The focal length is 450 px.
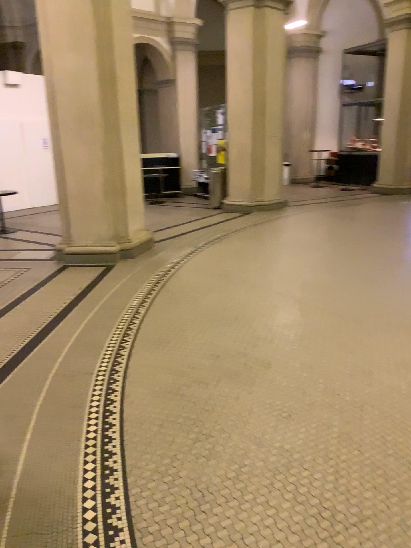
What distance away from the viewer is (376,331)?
371 cm

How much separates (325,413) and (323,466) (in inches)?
18.3

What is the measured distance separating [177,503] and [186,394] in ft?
2.95

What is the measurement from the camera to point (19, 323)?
13.2ft

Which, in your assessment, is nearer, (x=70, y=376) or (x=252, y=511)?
(x=252, y=511)

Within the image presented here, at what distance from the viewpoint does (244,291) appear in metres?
4.75

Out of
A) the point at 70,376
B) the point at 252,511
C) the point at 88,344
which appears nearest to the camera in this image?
the point at 252,511

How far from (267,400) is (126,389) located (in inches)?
35.5

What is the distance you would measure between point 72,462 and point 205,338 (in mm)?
1608

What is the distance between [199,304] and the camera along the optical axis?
14.5 feet

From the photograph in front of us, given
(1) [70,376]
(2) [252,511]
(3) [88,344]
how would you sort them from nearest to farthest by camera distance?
(2) [252,511]
(1) [70,376]
(3) [88,344]

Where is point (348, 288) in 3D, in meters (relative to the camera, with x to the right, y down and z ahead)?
(1.51, 0.22, 4.75)

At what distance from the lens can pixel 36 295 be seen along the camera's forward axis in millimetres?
4672

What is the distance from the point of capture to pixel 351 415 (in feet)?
8.55

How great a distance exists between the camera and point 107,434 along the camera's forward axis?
2.45m

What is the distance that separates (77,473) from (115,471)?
183 mm

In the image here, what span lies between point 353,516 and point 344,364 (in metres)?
1.39

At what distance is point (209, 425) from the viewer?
99.5 inches

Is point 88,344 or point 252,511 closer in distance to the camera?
point 252,511

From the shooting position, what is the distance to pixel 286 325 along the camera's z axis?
387 cm

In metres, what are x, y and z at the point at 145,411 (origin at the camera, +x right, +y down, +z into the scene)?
(-0.35, 0.84, 2.68)

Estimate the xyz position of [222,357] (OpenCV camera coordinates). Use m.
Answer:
(0.13, 0.66, 3.34)
